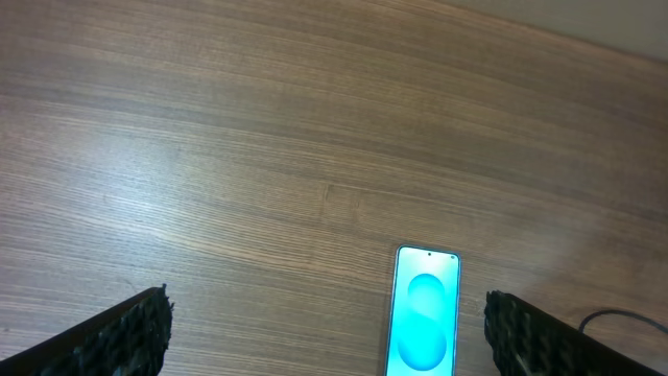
How far from the camera would you say the phone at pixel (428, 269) is? ~36 cm
sideways offset the phone vs gripper 10 cm to the right
